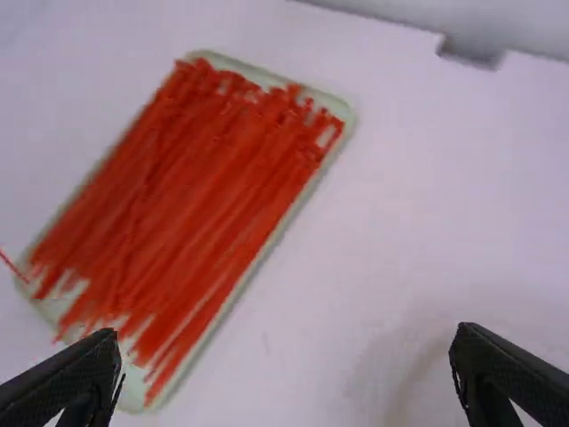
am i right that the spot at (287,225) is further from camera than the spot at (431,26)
no
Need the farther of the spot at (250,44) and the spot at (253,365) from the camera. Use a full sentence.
In terms of distance to the camera, between the spot at (250,44) and the spot at (253,365) the larger belongs to the spot at (250,44).
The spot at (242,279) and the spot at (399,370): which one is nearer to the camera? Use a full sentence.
Of the two, the spot at (242,279) and the spot at (399,370), the one nearest the camera is the spot at (399,370).
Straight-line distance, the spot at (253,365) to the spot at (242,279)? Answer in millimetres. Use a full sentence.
Measured in 3D, the distance from the spot at (253,365) to the spot at (242,279) is 77 mm.
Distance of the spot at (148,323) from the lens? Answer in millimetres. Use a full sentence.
The distance from the camera to the spot at (148,323) is 345 mm.
